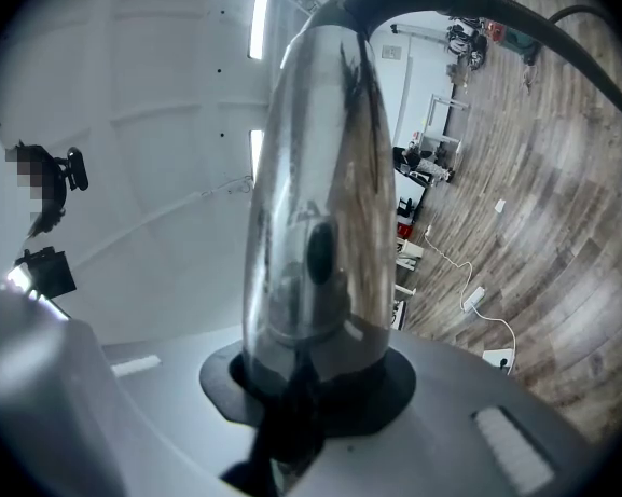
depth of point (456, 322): 103.0cm
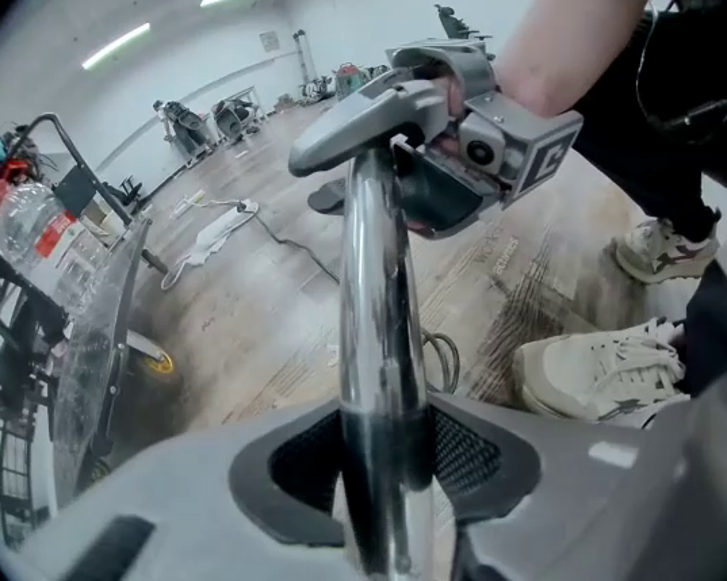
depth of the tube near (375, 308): 8.2cm
